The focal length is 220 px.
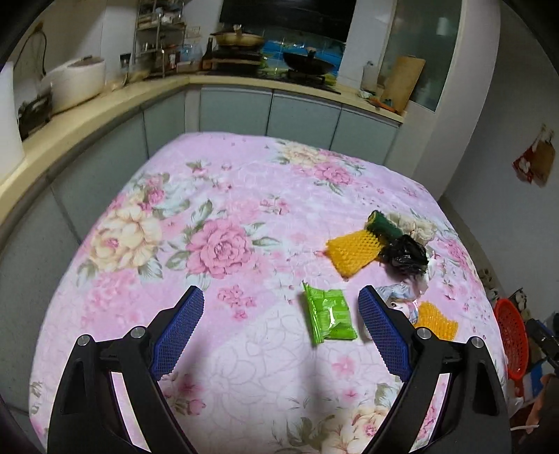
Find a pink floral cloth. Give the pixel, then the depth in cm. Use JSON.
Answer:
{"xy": [227, 217], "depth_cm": 26.7}

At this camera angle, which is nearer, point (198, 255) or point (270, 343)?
point (270, 343)

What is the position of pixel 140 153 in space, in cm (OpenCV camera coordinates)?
(-46.9, -26.7, 58.6)

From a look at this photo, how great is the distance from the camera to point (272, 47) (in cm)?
108.1

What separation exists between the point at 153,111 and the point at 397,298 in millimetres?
860

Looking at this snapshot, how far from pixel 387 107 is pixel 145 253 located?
132.7cm

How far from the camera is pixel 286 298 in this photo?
0.21 meters

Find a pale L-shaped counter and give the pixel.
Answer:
(104, 104)

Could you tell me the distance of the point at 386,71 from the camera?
1.07 meters

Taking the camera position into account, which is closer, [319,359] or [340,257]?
[319,359]

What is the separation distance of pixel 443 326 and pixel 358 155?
1.15 meters

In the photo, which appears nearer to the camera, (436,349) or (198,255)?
(436,349)

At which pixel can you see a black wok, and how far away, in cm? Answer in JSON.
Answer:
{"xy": [307, 64], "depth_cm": 90.9}

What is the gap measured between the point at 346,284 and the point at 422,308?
10.2 cm

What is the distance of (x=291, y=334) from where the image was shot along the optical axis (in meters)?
0.18

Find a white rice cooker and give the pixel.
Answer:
[75,81]

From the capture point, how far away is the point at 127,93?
1.550 ft

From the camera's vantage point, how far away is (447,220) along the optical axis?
0.39 m

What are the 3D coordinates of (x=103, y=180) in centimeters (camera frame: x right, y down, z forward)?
(-45.1, -13.3, 40.3)

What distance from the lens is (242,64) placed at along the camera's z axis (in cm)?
89.9

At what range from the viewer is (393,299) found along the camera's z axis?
0.20m
